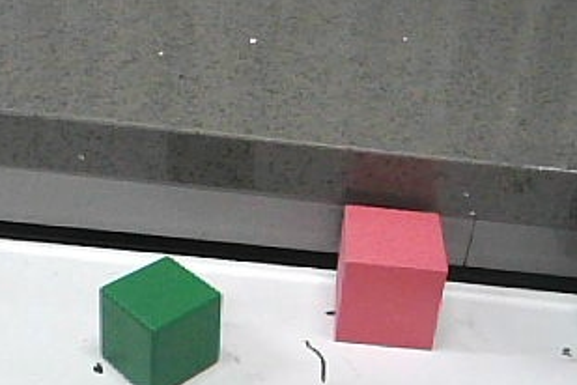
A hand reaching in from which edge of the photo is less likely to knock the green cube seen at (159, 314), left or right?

right

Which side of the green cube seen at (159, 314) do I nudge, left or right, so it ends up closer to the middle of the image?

left

